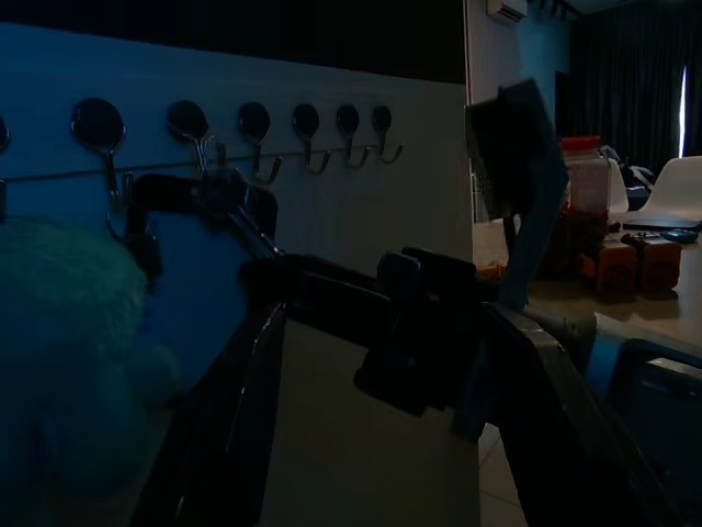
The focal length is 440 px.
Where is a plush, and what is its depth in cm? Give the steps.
Pixel: (89, 373)
Edges: (91, 233), (91, 500)
Span in pixels = 500 - 233 = 267 px
Actual span ≈ 8.0 cm
Distance from the camera = focal length × actual span / span in pixels = 440 × 8.0 / 267 = 13.2 cm
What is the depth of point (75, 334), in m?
0.122
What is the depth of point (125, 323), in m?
0.133
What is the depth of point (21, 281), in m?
0.115
